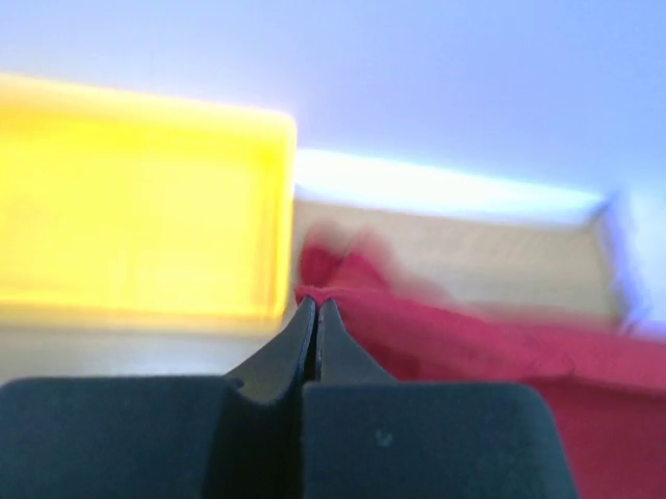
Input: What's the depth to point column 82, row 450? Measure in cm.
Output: 3.0
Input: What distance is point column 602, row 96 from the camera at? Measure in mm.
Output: 446
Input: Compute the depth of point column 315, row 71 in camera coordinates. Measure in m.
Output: 0.419
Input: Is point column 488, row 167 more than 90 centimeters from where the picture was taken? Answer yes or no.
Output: No
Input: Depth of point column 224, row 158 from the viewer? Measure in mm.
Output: 552
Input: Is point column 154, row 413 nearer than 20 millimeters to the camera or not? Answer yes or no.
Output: No
